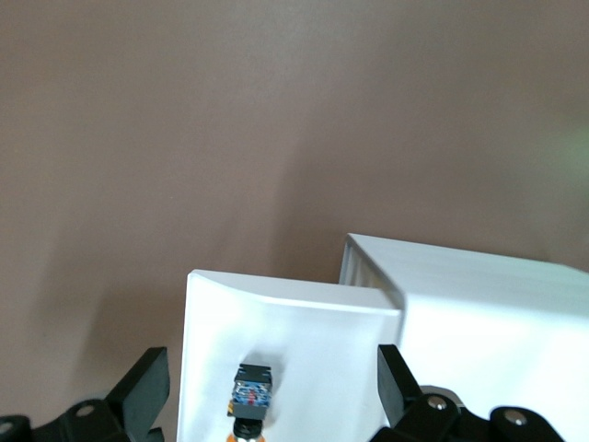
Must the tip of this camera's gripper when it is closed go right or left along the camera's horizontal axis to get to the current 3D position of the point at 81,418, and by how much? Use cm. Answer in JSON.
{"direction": "left", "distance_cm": 5.0}

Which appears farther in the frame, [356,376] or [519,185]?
[519,185]

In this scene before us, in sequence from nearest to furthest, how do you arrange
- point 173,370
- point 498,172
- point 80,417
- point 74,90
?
point 80,417
point 74,90
point 498,172
point 173,370

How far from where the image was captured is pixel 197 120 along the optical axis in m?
0.517

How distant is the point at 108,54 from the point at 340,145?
0.354 metres

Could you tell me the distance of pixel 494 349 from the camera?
0.272 meters

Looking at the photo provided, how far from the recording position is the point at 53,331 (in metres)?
0.564

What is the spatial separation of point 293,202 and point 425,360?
32.1 centimetres

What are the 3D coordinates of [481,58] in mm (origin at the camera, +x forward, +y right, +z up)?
(516, 271, 240)

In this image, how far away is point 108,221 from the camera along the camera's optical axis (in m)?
0.537

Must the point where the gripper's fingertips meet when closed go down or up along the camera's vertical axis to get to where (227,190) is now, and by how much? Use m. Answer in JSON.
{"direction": "up", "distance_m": 0.108}

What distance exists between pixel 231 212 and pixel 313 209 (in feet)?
0.409

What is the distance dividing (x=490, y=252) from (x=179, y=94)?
535 millimetres

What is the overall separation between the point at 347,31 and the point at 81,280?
547mm

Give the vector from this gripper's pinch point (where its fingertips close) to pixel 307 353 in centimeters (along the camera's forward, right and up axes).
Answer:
(19.1, 2.2, -7.1)

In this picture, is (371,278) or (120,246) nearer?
(371,278)

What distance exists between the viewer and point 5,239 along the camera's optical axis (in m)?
0.535

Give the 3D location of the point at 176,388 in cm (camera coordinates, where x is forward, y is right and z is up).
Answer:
(59.4, -20.2, -27.8)

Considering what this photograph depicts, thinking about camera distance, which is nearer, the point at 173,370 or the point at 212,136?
the point at 212,136

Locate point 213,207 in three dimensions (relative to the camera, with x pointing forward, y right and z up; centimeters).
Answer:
(54.0, -12.7, 2.2)

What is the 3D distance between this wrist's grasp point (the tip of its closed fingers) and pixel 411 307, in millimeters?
143

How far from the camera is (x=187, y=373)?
1.167 ft

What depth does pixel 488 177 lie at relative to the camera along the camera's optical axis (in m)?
0.547

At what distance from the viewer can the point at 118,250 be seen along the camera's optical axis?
54.5cm

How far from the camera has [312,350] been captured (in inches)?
13.94

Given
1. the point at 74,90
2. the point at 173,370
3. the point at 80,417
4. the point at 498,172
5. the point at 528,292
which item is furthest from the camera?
the point at 173,370

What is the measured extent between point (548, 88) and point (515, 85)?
0.170 feet
